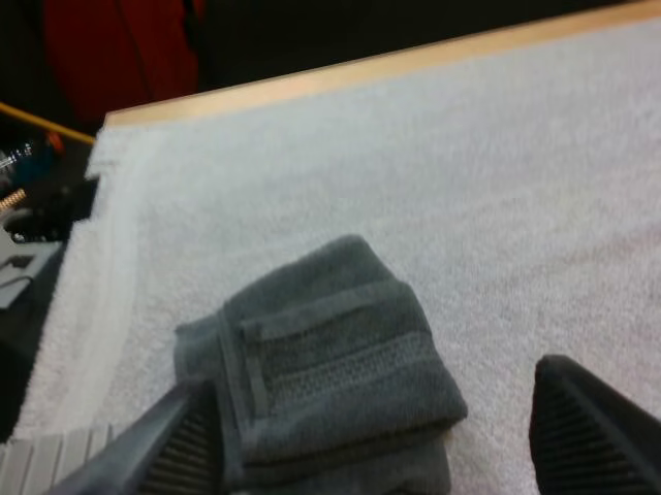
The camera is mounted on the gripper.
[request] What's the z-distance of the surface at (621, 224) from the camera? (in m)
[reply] 0.360 meters or so.
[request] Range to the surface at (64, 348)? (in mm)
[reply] The camera is 352 millimeters from the surface at (64, 348).
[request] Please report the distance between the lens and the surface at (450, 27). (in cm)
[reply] 73.4 centimeters.
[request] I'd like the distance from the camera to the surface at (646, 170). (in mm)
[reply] 390 millimeters or so.
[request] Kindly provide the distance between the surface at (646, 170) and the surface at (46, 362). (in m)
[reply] I'd say 0.368 meters.
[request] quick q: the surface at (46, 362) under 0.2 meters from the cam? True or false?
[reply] false
